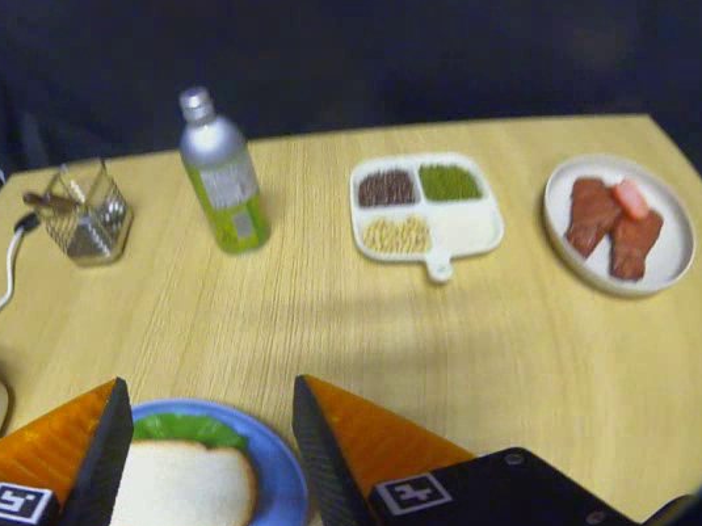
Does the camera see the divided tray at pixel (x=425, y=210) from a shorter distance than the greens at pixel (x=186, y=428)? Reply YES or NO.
NO
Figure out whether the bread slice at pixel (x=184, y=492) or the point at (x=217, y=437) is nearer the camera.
The bread slice at pixel (x=184, y=492)
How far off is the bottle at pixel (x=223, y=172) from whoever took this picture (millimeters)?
362mm
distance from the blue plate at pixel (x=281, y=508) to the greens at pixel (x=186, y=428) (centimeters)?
10.9cm
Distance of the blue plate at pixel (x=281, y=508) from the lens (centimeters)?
26.6cm
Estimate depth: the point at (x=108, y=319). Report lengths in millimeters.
407mm
